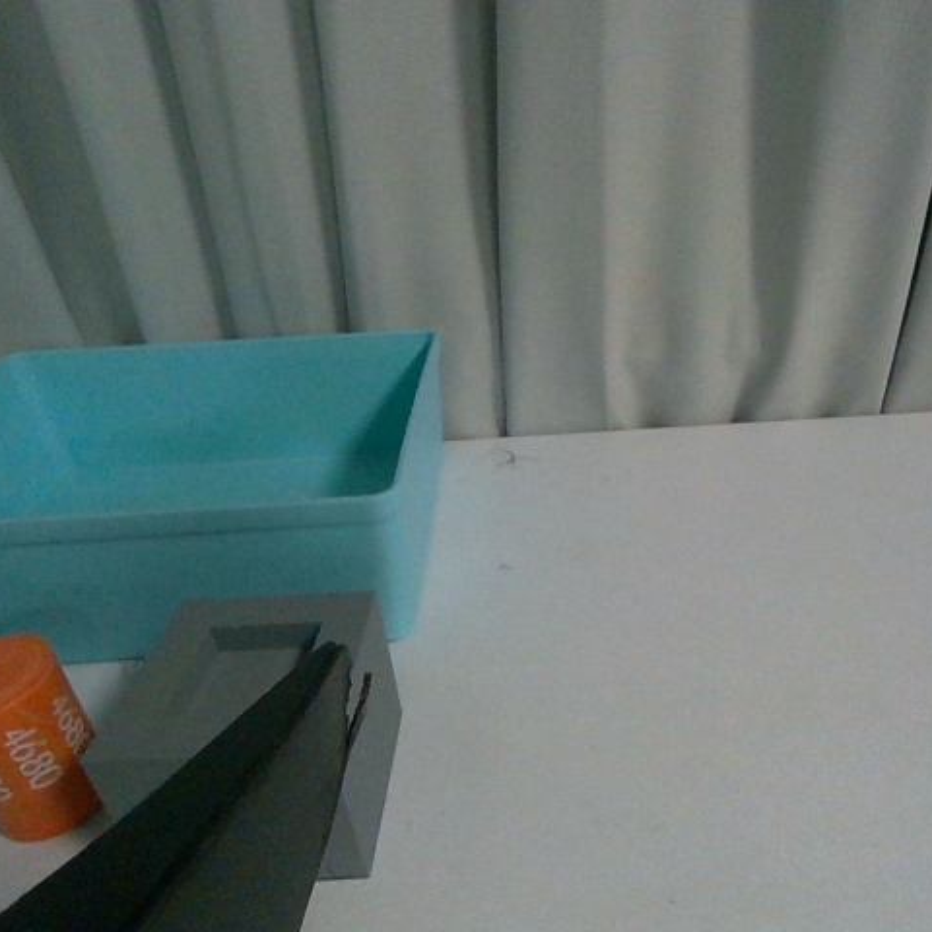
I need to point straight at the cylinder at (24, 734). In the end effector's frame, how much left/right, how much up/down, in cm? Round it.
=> Move the gripper 23 centimeters to the left and 17 centimeters down.
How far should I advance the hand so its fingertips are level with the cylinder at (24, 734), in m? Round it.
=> 0.14 meters along the approach axis.
